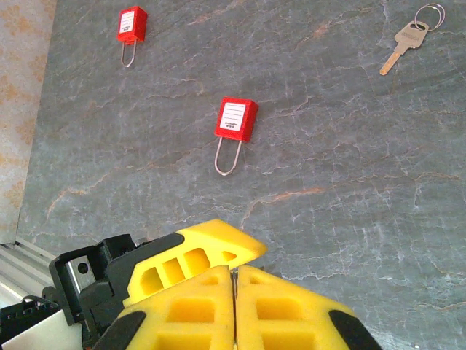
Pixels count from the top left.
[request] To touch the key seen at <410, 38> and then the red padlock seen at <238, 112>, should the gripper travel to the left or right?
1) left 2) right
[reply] 1
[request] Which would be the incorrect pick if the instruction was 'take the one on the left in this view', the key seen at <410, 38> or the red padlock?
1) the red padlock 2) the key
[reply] 2
